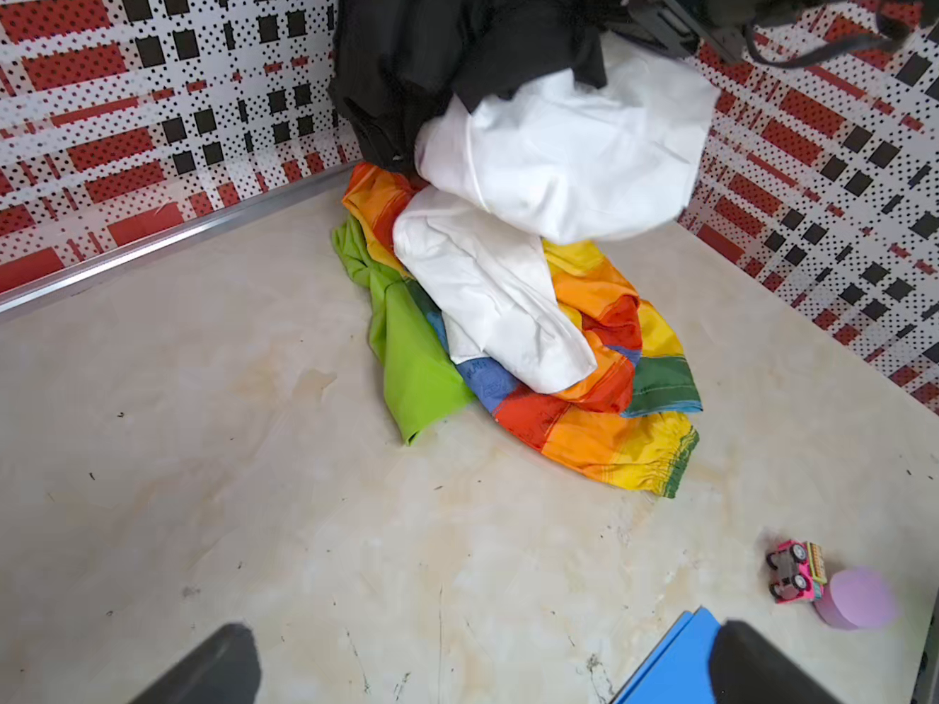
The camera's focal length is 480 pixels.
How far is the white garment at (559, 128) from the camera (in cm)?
34.2
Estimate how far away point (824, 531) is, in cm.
43.4
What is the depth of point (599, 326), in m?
0.451
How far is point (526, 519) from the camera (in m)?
0.386
